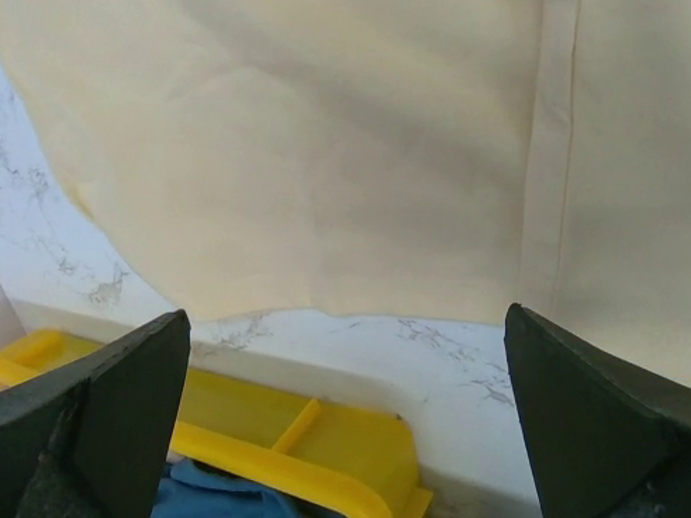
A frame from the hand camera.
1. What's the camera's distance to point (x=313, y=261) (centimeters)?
25.9 cm
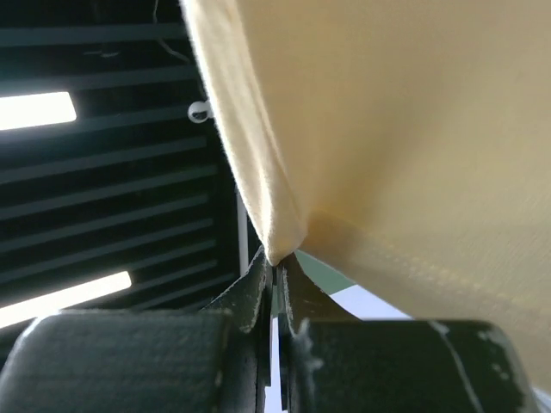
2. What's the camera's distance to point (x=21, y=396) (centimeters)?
2.9 cm
